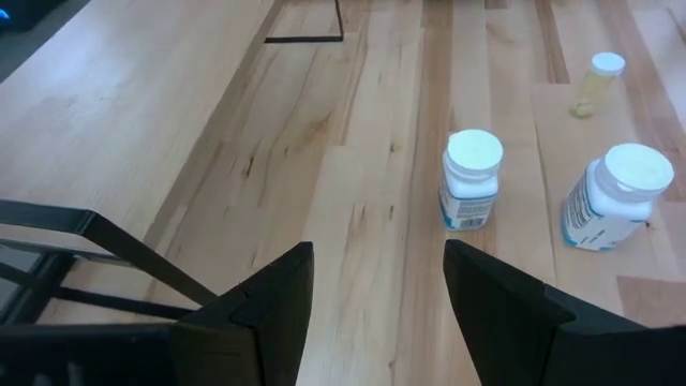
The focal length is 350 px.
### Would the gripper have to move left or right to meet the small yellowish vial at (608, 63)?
right

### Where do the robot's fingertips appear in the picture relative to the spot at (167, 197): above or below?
below

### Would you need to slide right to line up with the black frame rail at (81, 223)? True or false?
false

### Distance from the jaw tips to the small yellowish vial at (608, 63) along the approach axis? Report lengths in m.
roughly 0.237m

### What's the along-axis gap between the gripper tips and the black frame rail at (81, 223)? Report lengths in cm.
roughly 3.3cm

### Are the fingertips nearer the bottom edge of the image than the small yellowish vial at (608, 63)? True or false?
true

